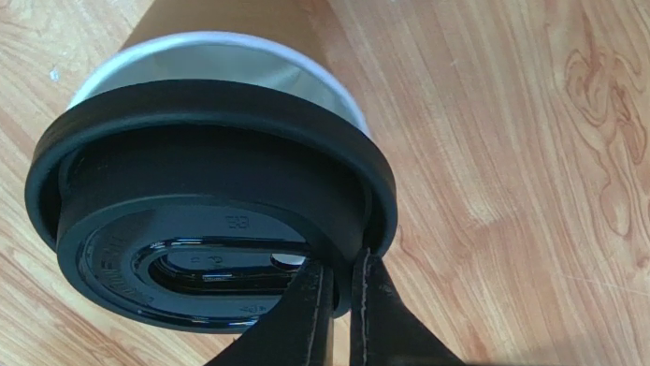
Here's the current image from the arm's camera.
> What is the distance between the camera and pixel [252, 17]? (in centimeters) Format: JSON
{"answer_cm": 16.9}
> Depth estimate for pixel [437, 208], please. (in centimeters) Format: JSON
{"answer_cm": 31.4}
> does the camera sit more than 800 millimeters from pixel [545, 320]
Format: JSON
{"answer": false}
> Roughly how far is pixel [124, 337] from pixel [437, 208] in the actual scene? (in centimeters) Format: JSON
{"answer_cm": 19.7}
